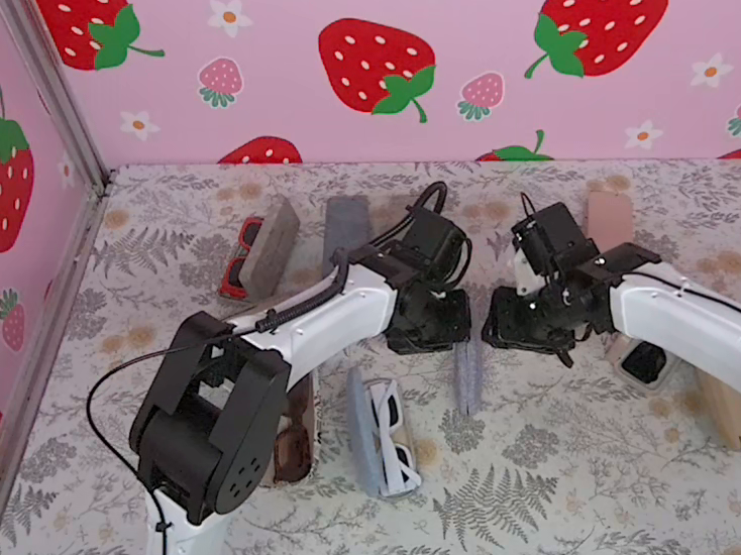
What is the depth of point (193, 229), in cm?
115.8
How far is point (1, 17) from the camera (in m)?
0.996
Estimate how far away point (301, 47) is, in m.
1.095
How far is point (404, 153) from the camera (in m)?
1.239
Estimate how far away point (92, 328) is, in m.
1.043
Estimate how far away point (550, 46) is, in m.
1.089
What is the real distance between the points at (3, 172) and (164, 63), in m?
0.274
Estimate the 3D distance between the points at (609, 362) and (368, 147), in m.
0.524
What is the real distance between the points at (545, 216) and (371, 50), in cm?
47.1
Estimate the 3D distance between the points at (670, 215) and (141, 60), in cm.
85.6
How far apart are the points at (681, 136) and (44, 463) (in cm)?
106.0
